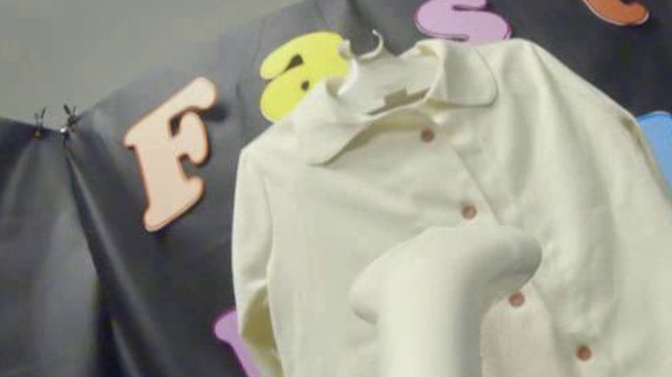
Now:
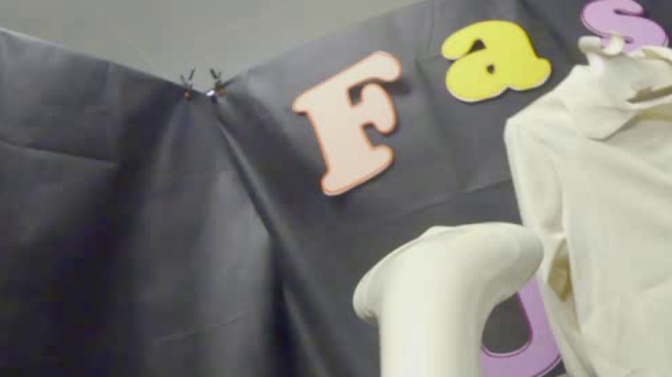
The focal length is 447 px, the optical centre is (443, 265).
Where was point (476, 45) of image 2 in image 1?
[294, 61]
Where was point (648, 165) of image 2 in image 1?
[375, 190]
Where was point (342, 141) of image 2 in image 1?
[161, 174]
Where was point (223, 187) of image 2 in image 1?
[63, 225]
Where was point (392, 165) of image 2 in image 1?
[203, 197]
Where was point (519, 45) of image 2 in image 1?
[334, 57]
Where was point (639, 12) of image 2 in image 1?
[482, 6]
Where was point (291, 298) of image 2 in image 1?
[120, 333]
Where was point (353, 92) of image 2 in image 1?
[173, 122]
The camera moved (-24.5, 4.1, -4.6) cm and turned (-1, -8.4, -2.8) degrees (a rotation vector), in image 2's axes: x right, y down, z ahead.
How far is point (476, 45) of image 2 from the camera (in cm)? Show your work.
Same point in image 1: (294, 61)
Lens distortion: too large to triangulate
Depth: about 94.8 cm
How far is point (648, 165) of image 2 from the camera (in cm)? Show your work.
Same point in image 1: (375, 190)
Lens distortion: too large to triangulate
Depth: about 48.1 cm
